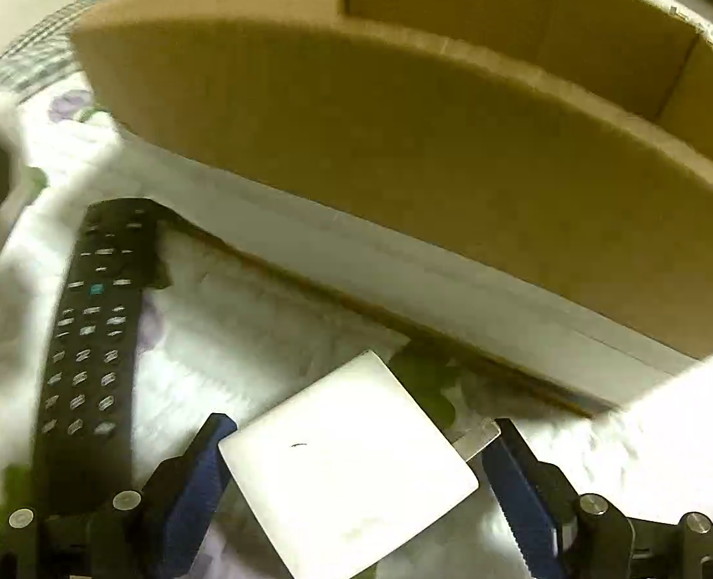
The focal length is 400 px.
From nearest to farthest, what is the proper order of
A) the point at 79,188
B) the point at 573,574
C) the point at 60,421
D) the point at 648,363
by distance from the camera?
1. the point at 573,574
2. the point at 648,363
3. the point at 60,421
4. the point at 79,188

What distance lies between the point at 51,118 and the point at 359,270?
27.5 centimetres

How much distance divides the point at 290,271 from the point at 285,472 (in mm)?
67

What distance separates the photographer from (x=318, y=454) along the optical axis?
9.3 cm

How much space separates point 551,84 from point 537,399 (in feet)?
0.36

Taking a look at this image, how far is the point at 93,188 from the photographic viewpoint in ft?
0.60

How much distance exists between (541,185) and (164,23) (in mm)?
86

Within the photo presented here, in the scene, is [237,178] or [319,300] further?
[319,300]

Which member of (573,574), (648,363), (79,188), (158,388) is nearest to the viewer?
(573,574)

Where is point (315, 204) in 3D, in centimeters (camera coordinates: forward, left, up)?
(9.6, 1.0, 2.1)

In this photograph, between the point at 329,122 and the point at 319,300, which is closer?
the point at 329,122

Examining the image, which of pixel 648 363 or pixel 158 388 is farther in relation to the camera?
pixel 158 388

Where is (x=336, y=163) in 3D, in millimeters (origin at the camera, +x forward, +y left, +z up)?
(82, 4, 27)

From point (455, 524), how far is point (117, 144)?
257 millimetres

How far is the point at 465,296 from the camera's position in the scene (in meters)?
0.10

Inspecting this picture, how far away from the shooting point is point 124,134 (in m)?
0.11

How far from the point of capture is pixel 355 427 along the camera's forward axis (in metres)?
0.10

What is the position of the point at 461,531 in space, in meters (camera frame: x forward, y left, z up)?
(0.102, -0.032, -0.072)

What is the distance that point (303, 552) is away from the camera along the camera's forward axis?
0.08 metres

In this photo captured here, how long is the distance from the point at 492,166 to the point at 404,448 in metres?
0.07

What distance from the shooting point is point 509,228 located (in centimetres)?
7.3

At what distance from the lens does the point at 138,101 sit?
3.71 inches

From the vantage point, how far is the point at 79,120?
21.3cm
